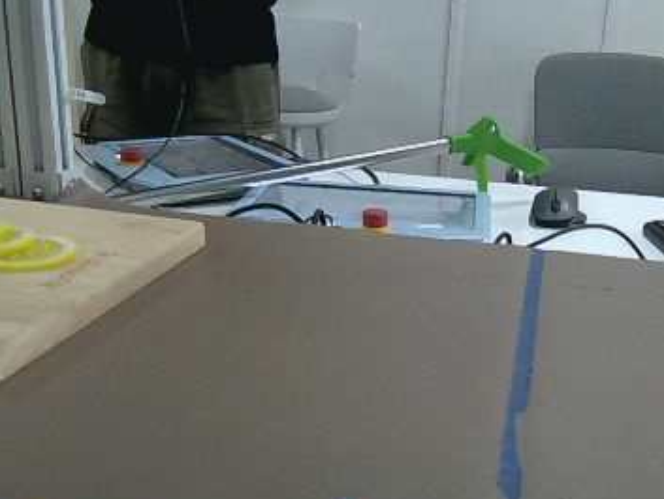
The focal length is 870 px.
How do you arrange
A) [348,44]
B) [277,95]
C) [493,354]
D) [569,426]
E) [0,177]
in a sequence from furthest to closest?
[348,44]
[277,95]
[0,177]
[493,354]
[569,426]

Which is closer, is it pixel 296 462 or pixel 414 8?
pixel 296 462

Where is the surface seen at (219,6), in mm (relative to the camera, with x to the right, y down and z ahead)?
(-206, -448, 1676)

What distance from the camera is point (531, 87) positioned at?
2475 mm

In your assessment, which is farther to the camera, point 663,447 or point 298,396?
point 298,396

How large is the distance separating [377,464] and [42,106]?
444mm

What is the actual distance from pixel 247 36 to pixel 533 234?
85.5cm

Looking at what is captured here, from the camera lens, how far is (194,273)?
1.887ft

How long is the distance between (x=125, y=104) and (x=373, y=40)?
1.016 m

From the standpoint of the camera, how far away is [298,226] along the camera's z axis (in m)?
0.683

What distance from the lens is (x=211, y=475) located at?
1.132ft

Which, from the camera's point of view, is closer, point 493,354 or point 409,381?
point 409,381

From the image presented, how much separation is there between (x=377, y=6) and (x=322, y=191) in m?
1.540

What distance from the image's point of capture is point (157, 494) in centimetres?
33.1

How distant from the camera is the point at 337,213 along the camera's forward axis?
3.338 ft

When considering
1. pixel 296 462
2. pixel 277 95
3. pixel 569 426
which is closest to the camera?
pixel 296 462

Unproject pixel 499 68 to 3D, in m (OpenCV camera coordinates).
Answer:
(0.476, -0.511, 2.478)

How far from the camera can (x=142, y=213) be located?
684mm

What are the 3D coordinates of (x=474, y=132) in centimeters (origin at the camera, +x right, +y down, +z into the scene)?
(18.8, -15.3, 114.4)

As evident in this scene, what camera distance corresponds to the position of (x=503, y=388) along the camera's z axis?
42.5 cm

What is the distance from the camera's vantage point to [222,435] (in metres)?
0.375

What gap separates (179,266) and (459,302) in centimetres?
18.7

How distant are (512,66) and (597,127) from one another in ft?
1.070
